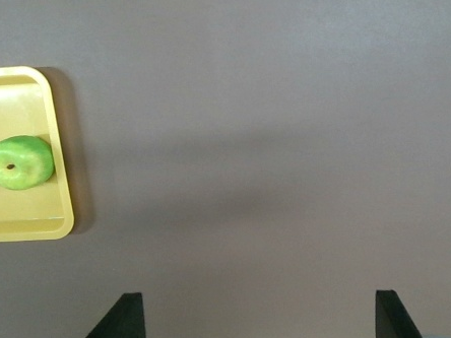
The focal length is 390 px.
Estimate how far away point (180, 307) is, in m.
0.655
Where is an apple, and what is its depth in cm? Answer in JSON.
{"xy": [20, 161], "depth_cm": 54.0}
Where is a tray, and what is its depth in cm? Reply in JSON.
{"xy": [10, 220], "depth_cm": 62.9}
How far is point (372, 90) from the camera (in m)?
0.566
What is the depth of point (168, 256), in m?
0.636
